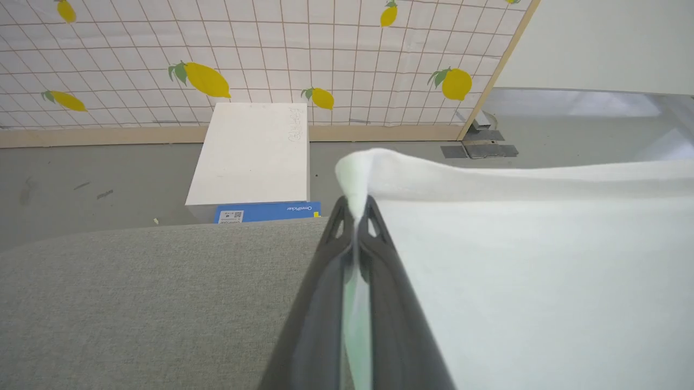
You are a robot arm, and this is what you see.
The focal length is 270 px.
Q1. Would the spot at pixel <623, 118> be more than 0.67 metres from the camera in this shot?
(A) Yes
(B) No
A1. (A)

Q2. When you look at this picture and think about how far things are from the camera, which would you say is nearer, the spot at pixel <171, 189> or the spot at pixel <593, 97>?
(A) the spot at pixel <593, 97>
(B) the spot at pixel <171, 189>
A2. (B)

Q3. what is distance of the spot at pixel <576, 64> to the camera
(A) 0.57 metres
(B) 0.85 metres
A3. (B)

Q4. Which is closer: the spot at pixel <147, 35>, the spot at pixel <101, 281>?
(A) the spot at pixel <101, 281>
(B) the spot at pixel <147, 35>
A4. (A)

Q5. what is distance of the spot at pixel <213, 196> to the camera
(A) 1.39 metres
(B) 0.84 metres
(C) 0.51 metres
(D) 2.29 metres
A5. (C)

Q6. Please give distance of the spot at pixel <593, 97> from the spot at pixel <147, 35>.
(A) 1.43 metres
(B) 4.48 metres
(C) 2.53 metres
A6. (A)

